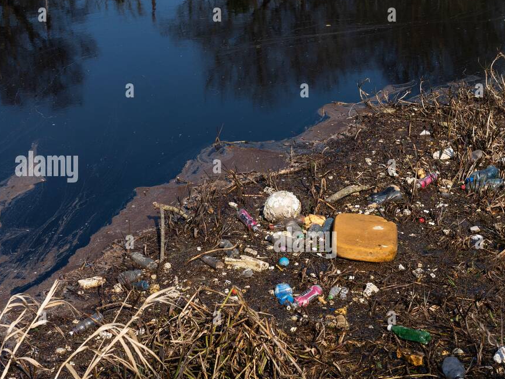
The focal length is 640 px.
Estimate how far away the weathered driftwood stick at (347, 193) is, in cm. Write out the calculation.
Opposite edges: (324, 201), (367, 185)
Physical size ≈ 32.2 cm
Size in the image = √((367 - 324)² + (201 - 185)²) = 46 px
Distance from the camera = focal length × physical size / size in the image = 640 × 32.2 / 46 = 448.0 cm
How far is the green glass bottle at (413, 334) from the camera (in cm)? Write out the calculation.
Opposite edges: (389, 330), (431, 338)
Physical size ≈ 21.2 cm
Size in the image = √((431 - 389)² + (338 - 330)²) = 43 px
Distance from the camera = focal length × physical size / size in the image = 640 × 21.2 / 43 = 315.5 cm
